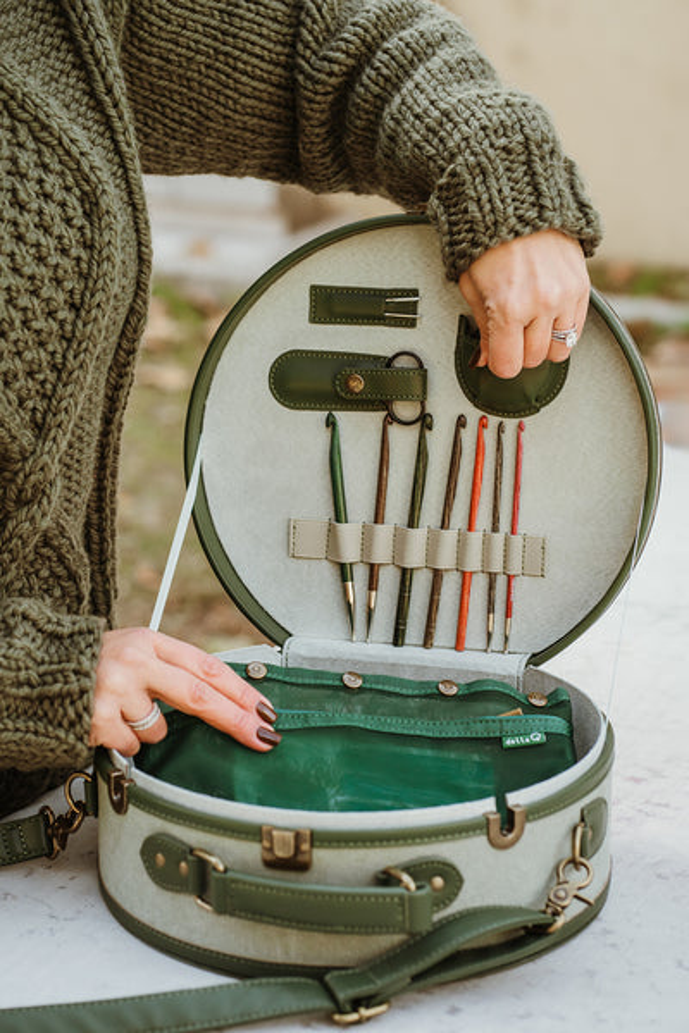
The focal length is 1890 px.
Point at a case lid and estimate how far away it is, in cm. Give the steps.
Position in the image: (352, 377)
Opposite edges: (197, 377), (645, 532)
Apparent size = sqrt((645 - 197)**2 + (532 - 377)**2) = 474 px
True size ~ 30.0 cm
Depth = focal length * true size / apparent size = 1890 * 30.0 / 474 = 119.6 cm
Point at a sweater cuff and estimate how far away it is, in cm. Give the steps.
Position in the image: (507, 183)
Opposite edges: (455, 279), (541, 109)
Apparent size = sqrt((541 - 455)**2 + (279 - 109)**2) = 191 px
True size ~ 10.9 cm
Depth = focal length * true size / apparent size = 1890 * 10.9 / 191 = 107.9 cm
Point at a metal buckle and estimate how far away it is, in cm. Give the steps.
Position in the image: (569, 884)
Opposite edges: (553, 932), (583, 822)
Apparent size = sqrt((583 - 553)**2 + (932 - 822)**2) = 114 px
True size ~ 6.0 cm
Depth = focal length * true size / apparent size = 1890 * 6.0 / 114 = 99.5 cm
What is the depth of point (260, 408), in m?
1.211
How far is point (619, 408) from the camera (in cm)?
116.3
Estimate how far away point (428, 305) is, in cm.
118.5
